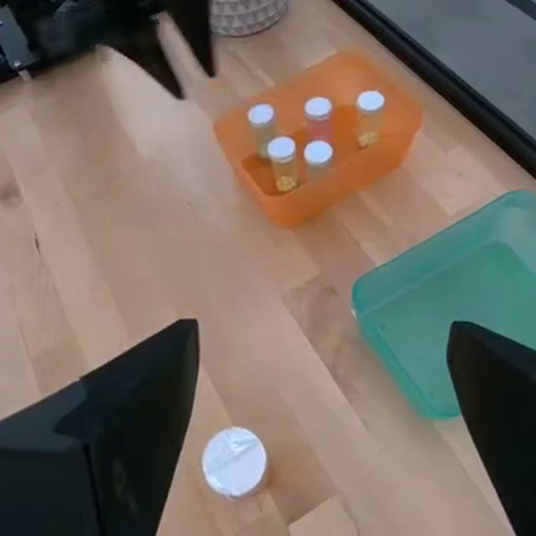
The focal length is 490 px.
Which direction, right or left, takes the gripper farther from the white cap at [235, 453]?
right
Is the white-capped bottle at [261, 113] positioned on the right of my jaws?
no
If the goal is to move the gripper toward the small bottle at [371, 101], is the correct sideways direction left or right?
right
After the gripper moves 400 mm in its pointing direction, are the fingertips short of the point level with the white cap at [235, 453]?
no
